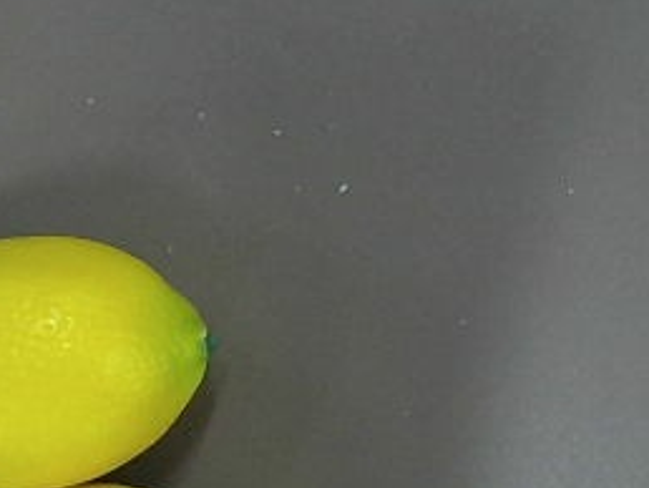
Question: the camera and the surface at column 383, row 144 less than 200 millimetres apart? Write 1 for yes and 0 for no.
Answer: 0

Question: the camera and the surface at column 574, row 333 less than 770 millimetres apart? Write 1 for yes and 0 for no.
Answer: 1

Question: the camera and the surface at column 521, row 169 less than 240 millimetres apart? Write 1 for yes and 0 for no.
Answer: 0

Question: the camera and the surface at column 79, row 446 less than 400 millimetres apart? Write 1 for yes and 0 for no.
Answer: 1

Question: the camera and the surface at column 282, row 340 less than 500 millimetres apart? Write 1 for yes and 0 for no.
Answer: 1

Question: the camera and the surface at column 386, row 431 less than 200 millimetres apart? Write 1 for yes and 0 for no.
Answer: 0

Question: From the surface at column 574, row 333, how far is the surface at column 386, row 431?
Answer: 62 millimetres

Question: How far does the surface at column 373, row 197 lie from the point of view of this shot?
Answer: 332 millimetres

